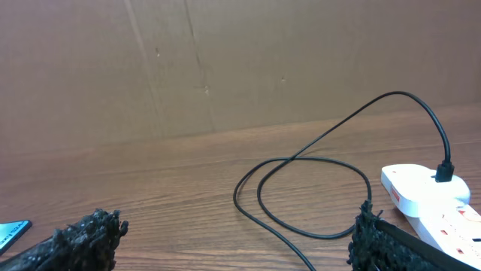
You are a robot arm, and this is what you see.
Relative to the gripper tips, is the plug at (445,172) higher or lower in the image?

The plug at (445,172) is higher in the image.

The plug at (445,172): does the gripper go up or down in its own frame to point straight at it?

In gripper coordinates, the vertical direction toward the plug at (445,172) is down.

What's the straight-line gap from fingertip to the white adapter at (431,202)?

27.5 cm away.

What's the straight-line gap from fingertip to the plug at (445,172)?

28.7 cm away.

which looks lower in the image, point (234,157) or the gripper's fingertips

The gripper's fingertips are lower in the image.

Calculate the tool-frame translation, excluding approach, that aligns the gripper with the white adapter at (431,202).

You'd move 21.1 cm to the right and 10.6 cm down.

